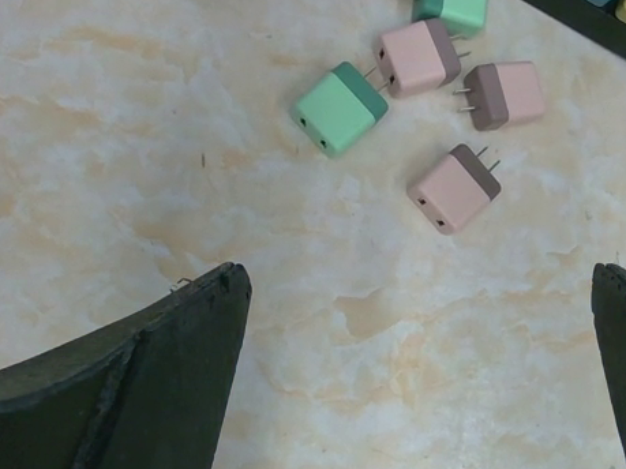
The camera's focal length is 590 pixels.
The point at (44, 262) has a depth from the camera of 347mm.
Straight-line distance, the point at (562, 250) to the point at (145, 12): 312mm.
In camera coordinates, the point at (145, 12) has a depth of 374mm.
The depth of the point at (572, 116) is 407mm.
The z-distance from the camera to the point at (562, 250) is 391mm.
From the viewpoint of this photo, the point at (242, 113) is 373mm away.
The point at (542, 25) lies at roughly 414mm from the camera.
